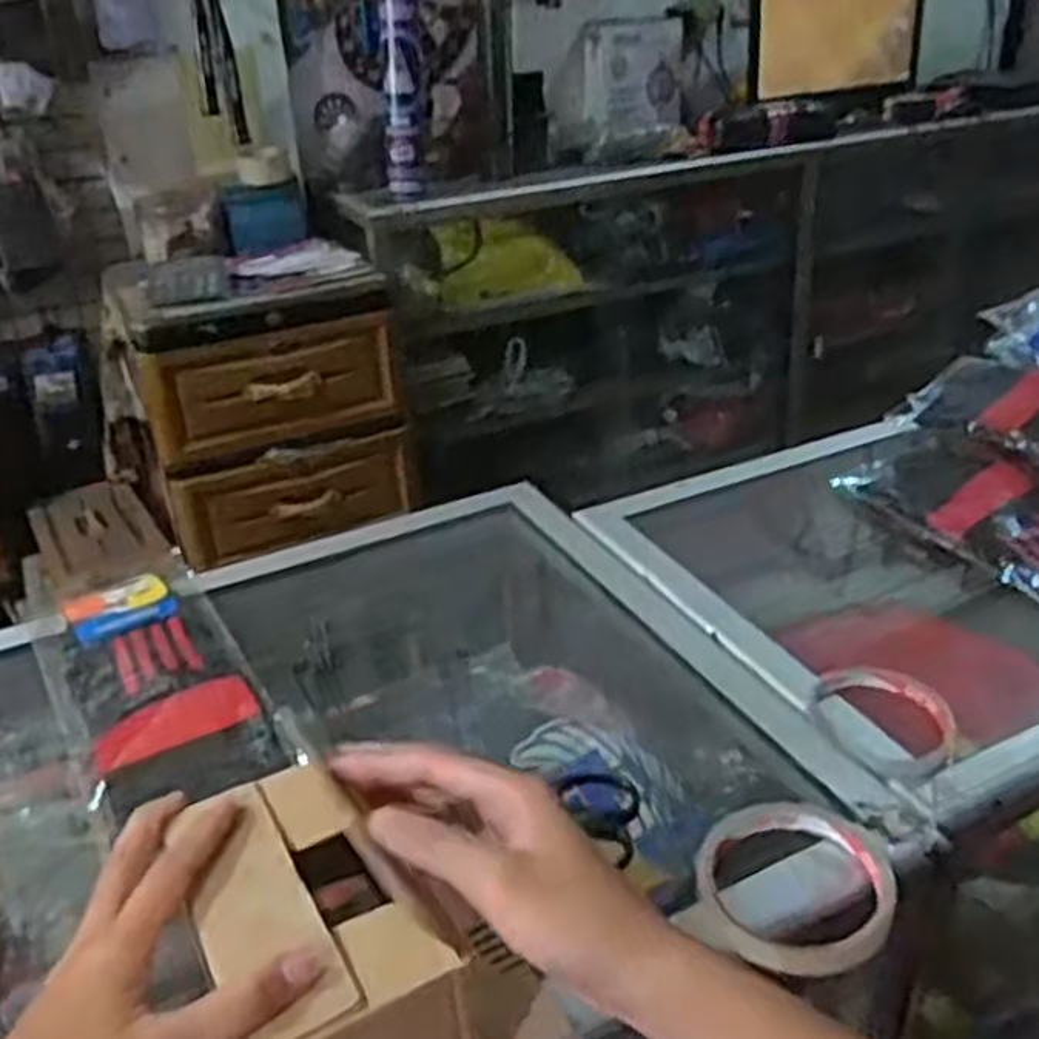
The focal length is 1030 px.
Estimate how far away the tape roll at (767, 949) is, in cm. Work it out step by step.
Edge pixels: (695, 889), (898, 889)
Actual size ≈ 9.4 cm
Size in the image = 898 − 695 = 203 px
Depth = focal length × actual size ÷ size in the image = 1030 × 9.4 ÷ 203 = 47.7 cm
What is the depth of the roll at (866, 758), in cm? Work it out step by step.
Edge pixels: (817, 679), (953, 761)
Actual size ≈ 9.4 cm
Size in the image = √((953 − 817)² + (761 − 679)²) = 159 px
Depth = focal length × actual size ÷ size in the image = 1030 × 9.4 ÷ 159 = 60.9 cm
